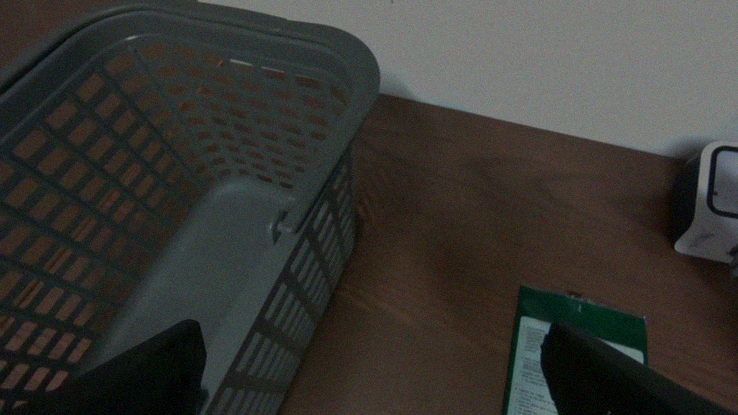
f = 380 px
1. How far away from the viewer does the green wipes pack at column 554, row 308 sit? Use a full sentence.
The range from the camera to the green wipes pack at column 554, row 308 is 44cm.
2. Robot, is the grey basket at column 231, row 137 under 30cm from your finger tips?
No.
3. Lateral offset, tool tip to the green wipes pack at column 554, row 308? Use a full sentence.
Seen from the wrist camera, the green wipes pack at column 554, row 308 is offset from the fingertips by 22cm to the right.
